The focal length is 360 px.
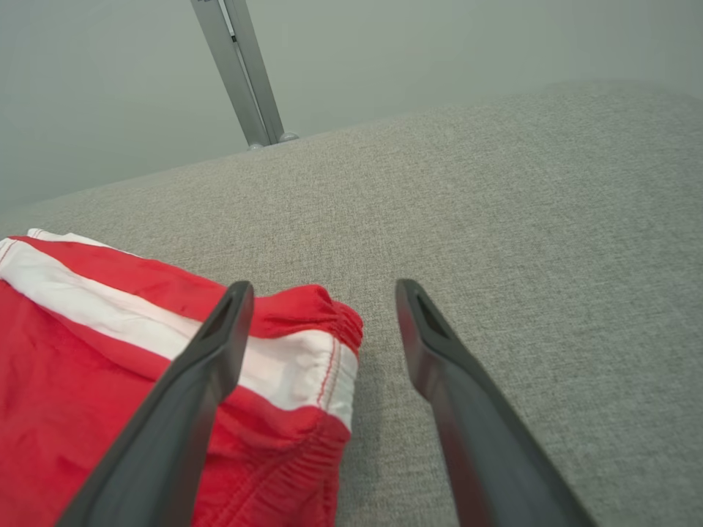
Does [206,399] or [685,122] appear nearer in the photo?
[206,399]

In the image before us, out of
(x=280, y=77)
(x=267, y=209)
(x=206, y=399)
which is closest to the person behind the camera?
(x=206, y=399)

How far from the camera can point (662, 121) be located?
269 millimetres

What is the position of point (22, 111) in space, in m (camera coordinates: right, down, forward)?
(-0.521, -0.243, 0.503)

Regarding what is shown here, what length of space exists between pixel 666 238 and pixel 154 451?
0.23 metres

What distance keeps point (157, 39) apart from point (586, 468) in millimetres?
632

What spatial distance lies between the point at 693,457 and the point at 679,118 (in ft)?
0.83

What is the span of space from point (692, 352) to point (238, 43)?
585 mm

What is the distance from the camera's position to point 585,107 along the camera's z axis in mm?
296

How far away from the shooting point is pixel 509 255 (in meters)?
0.19

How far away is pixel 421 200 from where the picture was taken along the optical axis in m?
0.23

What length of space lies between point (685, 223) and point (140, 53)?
24.59 inches

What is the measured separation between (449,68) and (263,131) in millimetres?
312

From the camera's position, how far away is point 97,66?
19.12 inches

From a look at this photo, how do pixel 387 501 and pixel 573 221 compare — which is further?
pixel 573 221

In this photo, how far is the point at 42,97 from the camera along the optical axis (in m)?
0.50

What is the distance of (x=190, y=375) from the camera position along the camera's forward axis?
72mm

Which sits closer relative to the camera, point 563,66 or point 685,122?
point 685,122

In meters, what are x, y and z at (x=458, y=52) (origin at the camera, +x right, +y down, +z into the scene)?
(0.161, -0.321, 0.560)

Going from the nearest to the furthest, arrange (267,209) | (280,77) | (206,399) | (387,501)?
(206,399) < (387,501) < (267,209) < (280,77)

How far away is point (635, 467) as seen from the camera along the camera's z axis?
0.12 meters

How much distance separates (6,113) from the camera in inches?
19.68

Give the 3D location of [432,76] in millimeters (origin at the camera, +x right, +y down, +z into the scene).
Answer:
(127, -295, 581)
